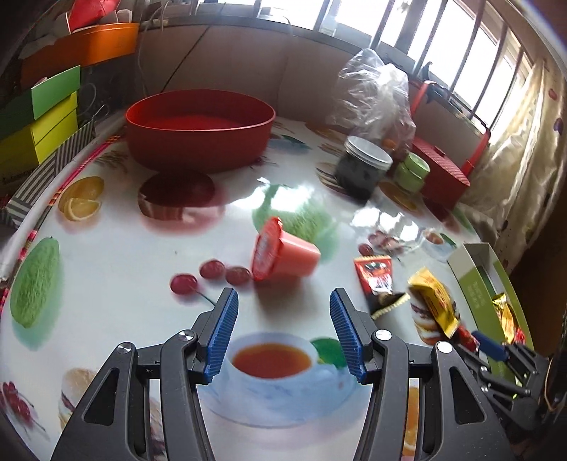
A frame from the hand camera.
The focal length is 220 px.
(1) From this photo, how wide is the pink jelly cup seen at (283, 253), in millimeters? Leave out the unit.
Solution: 44
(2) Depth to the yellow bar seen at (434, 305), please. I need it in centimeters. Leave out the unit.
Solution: 17.5
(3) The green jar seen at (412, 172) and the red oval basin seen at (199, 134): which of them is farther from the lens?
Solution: green jar
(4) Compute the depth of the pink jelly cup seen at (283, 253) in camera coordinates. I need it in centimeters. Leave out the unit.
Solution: 14.1
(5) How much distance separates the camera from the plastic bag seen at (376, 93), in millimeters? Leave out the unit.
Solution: 277
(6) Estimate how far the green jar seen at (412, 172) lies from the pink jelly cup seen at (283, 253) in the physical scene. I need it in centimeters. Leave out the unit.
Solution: 31.0
